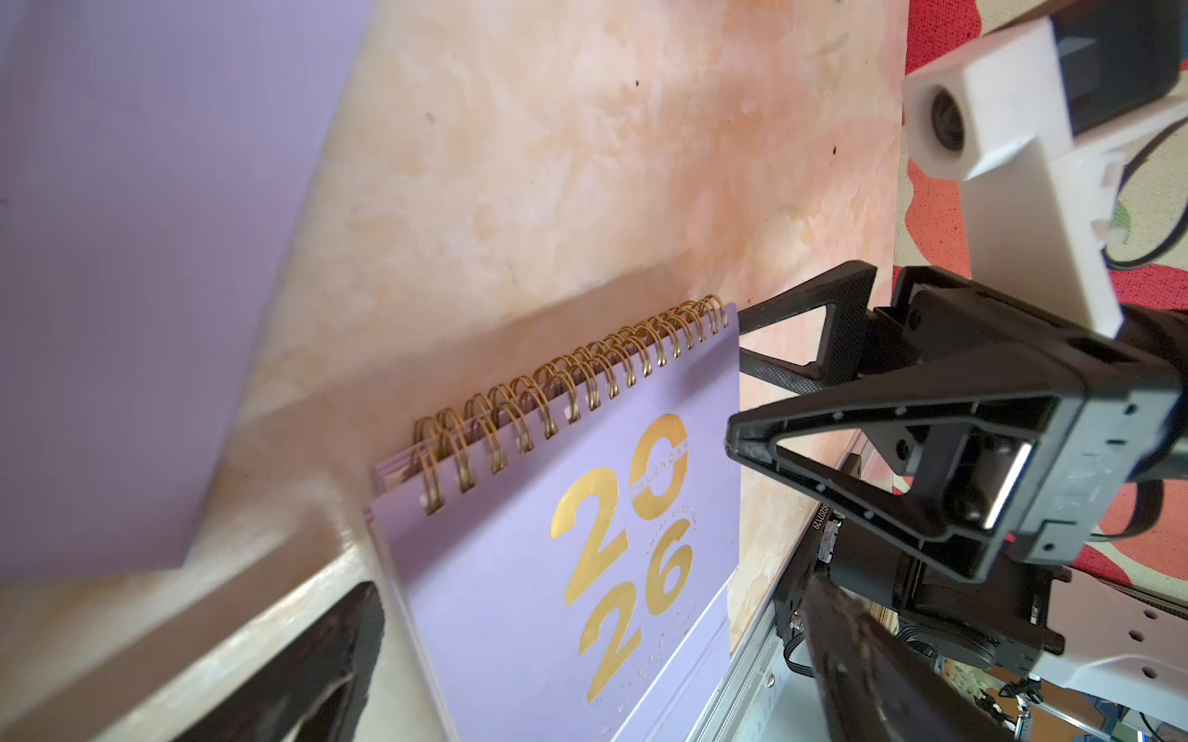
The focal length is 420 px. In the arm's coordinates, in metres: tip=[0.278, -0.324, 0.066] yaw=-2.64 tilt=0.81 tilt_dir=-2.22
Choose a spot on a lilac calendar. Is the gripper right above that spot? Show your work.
Lilac calendar: pixel (554, 514)
Spot straight below the gripper: (525, 551)
Offset right in the image ≈ 0.009 m
Offset up in the image ≈ 0.006 m
Image right, in the arm's axes = (cos(yaw), sin(yaw)) = (cos(-2.64), sin(-2.64)) = (-0.877, -0.481)
Image up, in the arm's axes = (-sin(yaw), cos(yaw)) = (0.481, -0.877)
Move = offset right · image right + offset up · image up = 0.009 · (-0.877, -0.481) + 0.006 · (0.481, -0.877) = (-0.005, -0.010) m
New position = tip + move = (0.278, -0.324) + (-0.005, -0.010) = (0.273, -0.334) m
Length of the move = √((-0.005)² + (-0.010)²) = 0.011 m
Lined up (within 0.02 m)? 0.011 < 0.02, so yes
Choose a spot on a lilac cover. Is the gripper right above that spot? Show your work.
Lilac cover: pixel (484, 570)
Spot straight below the gripper: (525, 551)
Offset right in the image ≈ -0.013 m
Offset up in the image ≈ 0.000 m
Image right, in the arm's axes = (cos(yaw), sin(yaw)) = (cos(-2.64), sin(-2.64)) = (-0.877, -0.481)
Image up, in the arm's axes = (-sin(yaw), cos(yaw)) = (0.481, -0.877)
Move = offset right · image right + offset up · image up = -0.013 · (-0.877, -0.481) + 0.000 · (0.481, -0.877) = (0.011, 0.006) m
New position = tip + move = (0.278, -0.324) + (0.011, 0.006) = (0.289, -0.318) m
Length of the move = √(0.011² + 0.006²) = 0.013 m
Lined up (within 0.02 m)? 0.013 < 0.02, so yes
